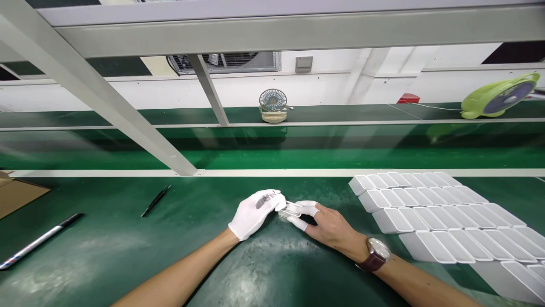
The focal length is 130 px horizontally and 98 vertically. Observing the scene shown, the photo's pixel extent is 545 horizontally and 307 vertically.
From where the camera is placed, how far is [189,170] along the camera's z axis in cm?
46.6

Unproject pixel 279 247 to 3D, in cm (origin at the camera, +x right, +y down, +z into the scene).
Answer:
(1.1, 26.9, 29.0)

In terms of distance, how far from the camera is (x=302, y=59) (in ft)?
5.29

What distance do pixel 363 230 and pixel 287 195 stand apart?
20.4cm

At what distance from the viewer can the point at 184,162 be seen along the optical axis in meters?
0.43

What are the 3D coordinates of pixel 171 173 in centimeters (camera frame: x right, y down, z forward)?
(-37.2, 9.1, 47.8)

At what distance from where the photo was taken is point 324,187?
41.5cm

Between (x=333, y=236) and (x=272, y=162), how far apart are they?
34.2cm

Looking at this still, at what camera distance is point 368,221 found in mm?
332

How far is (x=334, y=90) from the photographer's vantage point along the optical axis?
1985mm

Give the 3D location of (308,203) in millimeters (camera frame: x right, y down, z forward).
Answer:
(76, 144, 299)

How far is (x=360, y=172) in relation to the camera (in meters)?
0.40

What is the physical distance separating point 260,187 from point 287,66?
2.08 meters

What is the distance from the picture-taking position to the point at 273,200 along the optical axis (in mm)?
304

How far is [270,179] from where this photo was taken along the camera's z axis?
451mm
